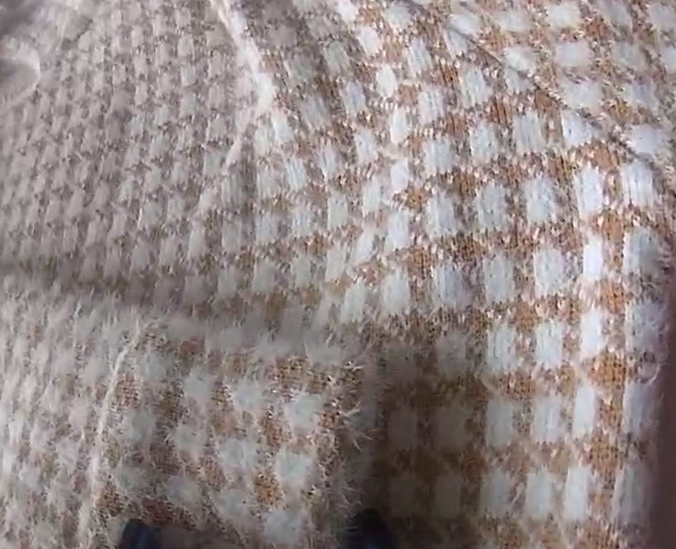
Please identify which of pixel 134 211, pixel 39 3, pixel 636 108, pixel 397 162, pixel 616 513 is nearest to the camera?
pixel 616 513

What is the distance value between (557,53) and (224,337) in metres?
0.103

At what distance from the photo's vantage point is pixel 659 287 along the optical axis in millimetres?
98

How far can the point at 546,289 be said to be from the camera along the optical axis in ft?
0.361

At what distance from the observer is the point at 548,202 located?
114 mm

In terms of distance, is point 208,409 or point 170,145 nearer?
point 208,409

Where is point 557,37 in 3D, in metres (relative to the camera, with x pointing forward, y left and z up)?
(0.122, -0.054, 0.059)

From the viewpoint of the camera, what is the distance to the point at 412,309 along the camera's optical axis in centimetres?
11.7

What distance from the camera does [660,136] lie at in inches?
4.21

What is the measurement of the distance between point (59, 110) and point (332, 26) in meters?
0.124

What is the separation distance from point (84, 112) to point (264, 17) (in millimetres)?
84

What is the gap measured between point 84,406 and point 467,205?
10.2 cm

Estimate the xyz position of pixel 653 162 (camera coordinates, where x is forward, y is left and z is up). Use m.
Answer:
(0.107, -0.068, 0.027)

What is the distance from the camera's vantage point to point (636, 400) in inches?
3.69

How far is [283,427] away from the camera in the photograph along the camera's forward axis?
0.108m

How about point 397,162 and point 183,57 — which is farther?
point 183,57

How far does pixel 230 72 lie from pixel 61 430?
126 millimetres

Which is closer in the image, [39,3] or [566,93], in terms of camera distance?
[566,93]

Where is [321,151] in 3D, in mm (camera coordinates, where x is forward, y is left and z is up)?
(152, 4, 34)

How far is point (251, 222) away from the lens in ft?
0.518

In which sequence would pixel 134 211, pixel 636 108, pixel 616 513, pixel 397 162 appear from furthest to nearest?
pixel 134 211
pixel 397 162
pixel 636 108
pixel 616 513

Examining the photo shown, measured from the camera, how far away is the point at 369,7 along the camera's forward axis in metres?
0.154

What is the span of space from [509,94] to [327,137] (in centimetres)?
5.2
